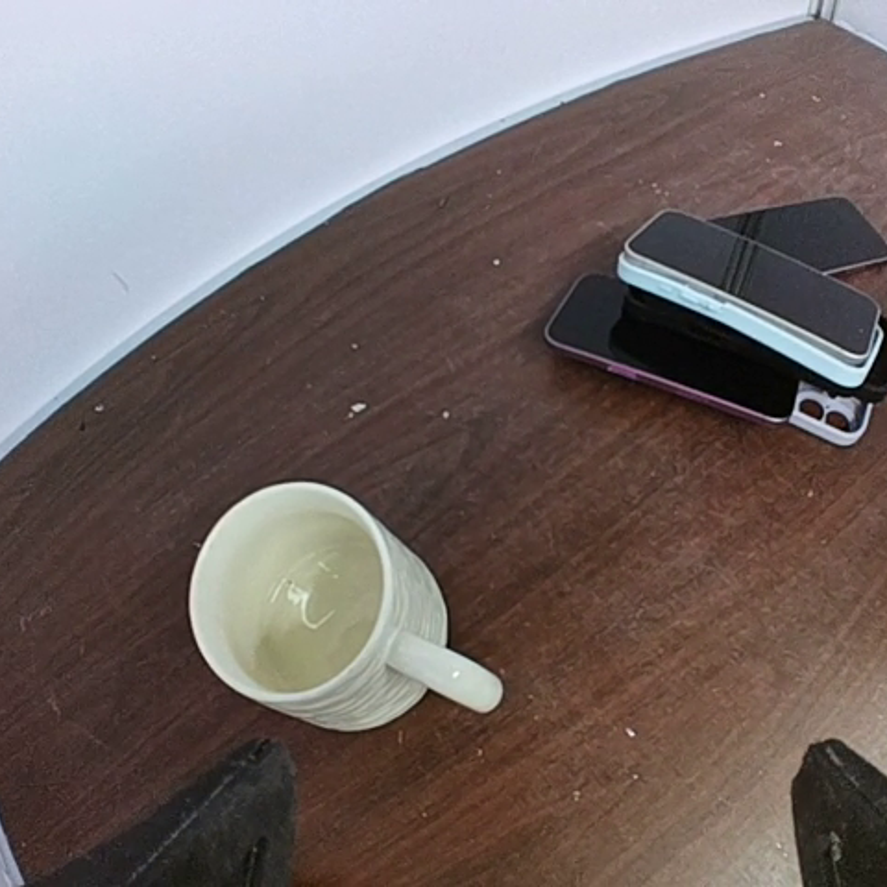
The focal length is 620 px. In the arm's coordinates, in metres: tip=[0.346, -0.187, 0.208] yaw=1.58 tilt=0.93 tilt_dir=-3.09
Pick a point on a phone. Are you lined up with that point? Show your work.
Phone: at (680, 257)
Spot straight below the gripper: (567, 778)
Error right in the image ~ 0.068 m
Error up in the image ~ 0.258 m
Image right, in the arm's axes = (cos(yaw), sin(yaw)) = (cos(1.58), sin(1.58)) = (-0.009, 1.000)
Image up, in the arm's axes = (-sin(yaw), cos(yaw)) = (-1.000, -0.009)
Move = error right * image right + error up * image up = 0.068 * (-0.009, 1.000) + 0.258 * (-1.000, -0.009) = (-0.259, 0.066) m
New position = tip + move = (0.346, -0.187) + (-0.259, 0.066) = (0.087, -0.121) m
Distance to move = sqrt((-0.259)**2 + 0.066**2) = 0.267 m
Lined up (within 0.02 m)? 0.267 >= 0.02, so no
